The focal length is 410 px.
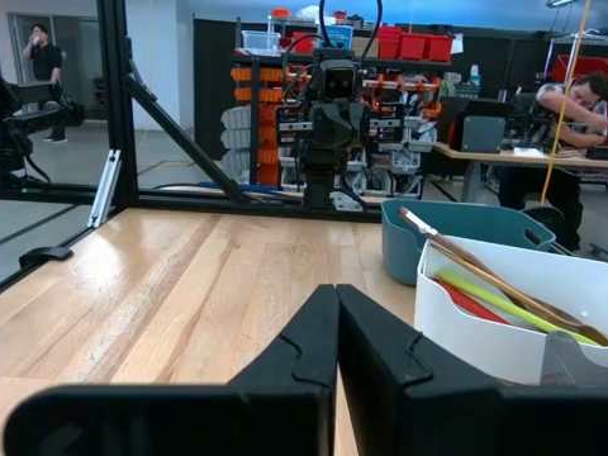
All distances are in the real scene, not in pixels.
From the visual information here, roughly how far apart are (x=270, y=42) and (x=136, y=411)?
2874mm

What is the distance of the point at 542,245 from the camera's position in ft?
1.60

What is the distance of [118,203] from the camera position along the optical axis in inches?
29.15

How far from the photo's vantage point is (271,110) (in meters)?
2.62

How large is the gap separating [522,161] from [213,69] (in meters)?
3.48

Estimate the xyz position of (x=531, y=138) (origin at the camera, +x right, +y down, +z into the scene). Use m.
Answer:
(1.323, -0.521, 2.414)

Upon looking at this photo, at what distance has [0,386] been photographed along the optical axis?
1.030ft

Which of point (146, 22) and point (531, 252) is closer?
point (531, 252)

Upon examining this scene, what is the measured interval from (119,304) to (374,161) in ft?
6.69

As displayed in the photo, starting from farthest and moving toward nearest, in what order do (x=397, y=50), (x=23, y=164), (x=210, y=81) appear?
(x=210, y=81) > (x=397, y=50) > (x=23, y=164)

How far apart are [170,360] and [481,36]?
464.3cm

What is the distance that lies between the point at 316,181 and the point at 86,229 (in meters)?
0.39

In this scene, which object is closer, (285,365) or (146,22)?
(285,365)

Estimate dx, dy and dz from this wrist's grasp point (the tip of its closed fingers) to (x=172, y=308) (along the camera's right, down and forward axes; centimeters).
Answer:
(-15.0, 6.8, 33.1)

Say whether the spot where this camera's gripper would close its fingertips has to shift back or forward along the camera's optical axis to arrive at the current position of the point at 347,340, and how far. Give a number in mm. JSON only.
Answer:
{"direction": "back", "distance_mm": 24}

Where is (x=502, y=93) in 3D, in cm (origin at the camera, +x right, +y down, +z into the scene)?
(187.8, -128.2, 392.7)

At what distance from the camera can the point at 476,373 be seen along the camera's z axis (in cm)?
6.1

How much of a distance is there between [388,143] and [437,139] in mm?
315

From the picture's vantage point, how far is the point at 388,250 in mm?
527

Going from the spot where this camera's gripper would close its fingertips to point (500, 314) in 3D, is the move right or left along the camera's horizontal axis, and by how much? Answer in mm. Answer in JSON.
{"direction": "right", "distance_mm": 191}

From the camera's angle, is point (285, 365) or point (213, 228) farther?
point (213, 228)

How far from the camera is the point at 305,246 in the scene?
63.4 centimetres

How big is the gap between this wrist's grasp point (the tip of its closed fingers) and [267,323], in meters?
0.33

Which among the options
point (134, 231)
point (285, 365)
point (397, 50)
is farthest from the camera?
point (397, 50)

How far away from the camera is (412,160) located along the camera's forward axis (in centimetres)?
224.2

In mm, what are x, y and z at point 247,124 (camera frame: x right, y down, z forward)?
(-372, -676, 2675)

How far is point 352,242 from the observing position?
25.83 inches
